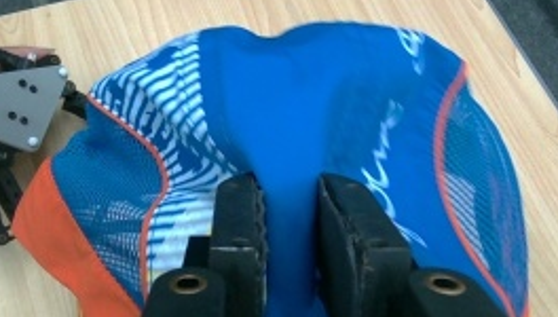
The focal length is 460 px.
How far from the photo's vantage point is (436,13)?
499mm

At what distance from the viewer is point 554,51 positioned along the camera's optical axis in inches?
51.69

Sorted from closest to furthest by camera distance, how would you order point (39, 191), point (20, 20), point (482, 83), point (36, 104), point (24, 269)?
point (39, 191) < point (36, 104) < point (24, 269) < point (20, 20) < point (482, 83)

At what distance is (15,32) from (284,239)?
1.377 ft

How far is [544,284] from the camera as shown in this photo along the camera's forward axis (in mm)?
402

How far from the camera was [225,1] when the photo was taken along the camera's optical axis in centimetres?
46.3

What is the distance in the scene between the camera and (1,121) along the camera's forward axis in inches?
9.73

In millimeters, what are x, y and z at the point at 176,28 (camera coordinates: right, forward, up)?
(-99, 442, 124)

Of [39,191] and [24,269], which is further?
[24,269]

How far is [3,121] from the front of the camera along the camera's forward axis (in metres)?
0.25

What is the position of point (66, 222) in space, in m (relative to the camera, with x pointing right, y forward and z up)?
(-0.076, 0.159, -0.023)

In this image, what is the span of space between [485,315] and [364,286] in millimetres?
18

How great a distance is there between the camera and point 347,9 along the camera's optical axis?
48.3cm

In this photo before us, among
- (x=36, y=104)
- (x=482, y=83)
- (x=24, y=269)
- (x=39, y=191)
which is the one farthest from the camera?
(x=482, y=83)

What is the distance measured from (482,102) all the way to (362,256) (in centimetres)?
43.7

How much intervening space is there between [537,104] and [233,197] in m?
0.47

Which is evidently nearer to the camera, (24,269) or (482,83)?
(24,269)

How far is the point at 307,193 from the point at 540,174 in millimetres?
410

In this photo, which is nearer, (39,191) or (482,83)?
(39,191)

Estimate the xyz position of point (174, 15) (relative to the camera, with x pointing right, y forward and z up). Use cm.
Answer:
(-10.2, 44.7, 13.8)

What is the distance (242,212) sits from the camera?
8.6cm

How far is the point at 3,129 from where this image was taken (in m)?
0.25
